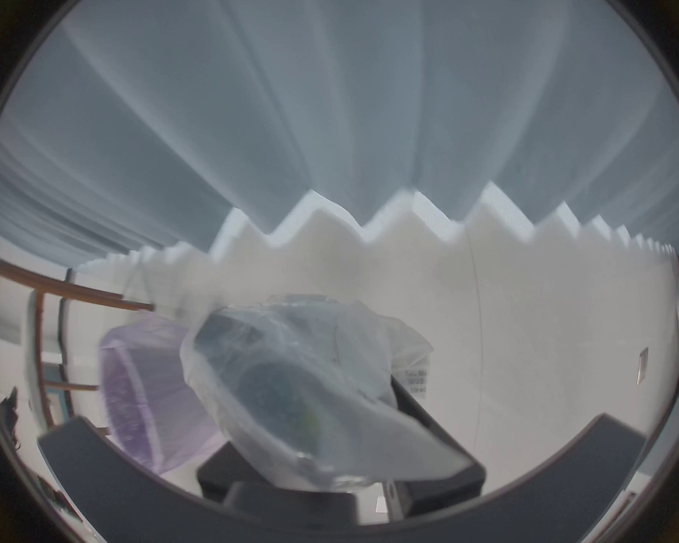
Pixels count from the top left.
The 3D distance between the spot at (302, 213) and the spot at (348, 156) comes to 0.253 m.
Looking through the camera, the spot at (460, 343) is about 0.299 m away.
Relative to the camera, the spot at (311, 170) sits at a depth of 0.325 m.
